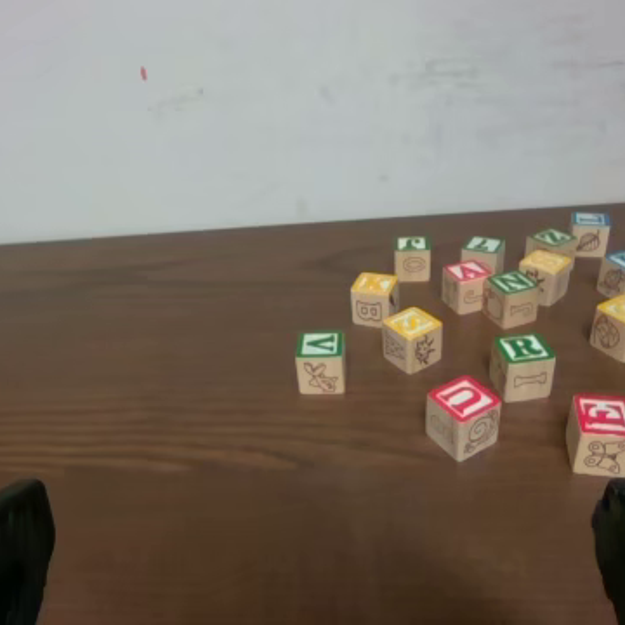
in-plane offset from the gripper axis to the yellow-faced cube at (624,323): 19.7 cm right; 9.4 cm down
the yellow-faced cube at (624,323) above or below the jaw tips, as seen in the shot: above
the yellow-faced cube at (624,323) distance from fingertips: 33.4 cm
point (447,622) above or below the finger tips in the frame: below
